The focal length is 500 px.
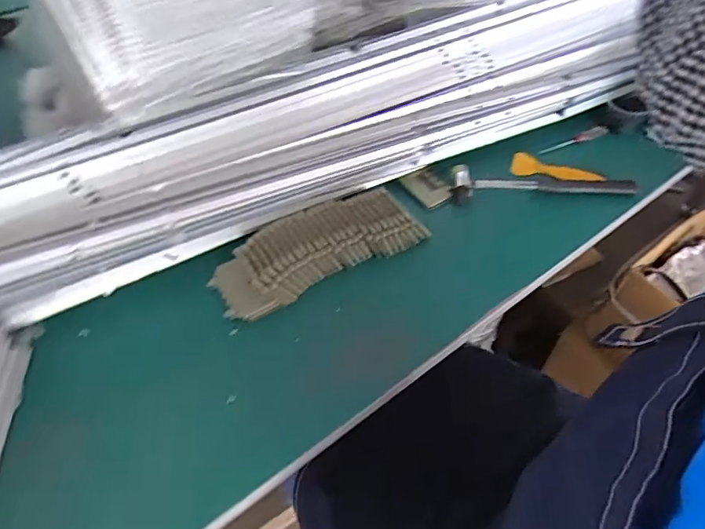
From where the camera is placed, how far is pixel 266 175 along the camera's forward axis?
0.591 m

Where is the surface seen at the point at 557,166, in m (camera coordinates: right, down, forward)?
(0.292, -0.139, 0.703)

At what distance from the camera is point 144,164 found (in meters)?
0.578

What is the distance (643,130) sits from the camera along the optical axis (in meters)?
0.707

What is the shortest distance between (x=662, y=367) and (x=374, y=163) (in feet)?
1.351

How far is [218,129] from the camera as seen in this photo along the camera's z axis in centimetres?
60.4

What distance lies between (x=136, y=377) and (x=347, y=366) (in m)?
0.238

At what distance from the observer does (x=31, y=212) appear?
1.779ft

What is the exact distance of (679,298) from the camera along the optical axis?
72.8cm

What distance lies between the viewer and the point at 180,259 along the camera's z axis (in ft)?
1.998

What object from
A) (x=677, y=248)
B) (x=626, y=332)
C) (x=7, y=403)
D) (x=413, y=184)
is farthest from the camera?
(x=677, y=248)

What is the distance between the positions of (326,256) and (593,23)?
0.518 metres

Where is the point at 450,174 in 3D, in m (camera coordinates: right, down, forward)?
(0.135, -0.124, 0.685)

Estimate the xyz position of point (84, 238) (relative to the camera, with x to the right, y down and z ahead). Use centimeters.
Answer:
(-28.4, -2.7, 52.4)

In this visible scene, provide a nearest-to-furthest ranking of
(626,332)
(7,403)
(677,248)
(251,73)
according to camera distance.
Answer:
(626,332), (7,403), (251,73), (677,248)

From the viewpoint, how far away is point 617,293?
737 mm

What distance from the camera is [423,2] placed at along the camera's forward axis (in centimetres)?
60.4

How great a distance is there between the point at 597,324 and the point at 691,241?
0.666 feet

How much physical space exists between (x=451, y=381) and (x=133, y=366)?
386 mm

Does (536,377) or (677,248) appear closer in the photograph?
(536,377)

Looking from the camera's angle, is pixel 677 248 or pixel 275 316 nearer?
pixel 275 316

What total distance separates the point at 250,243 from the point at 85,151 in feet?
0.696

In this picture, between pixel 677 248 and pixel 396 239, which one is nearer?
pixel 396 239
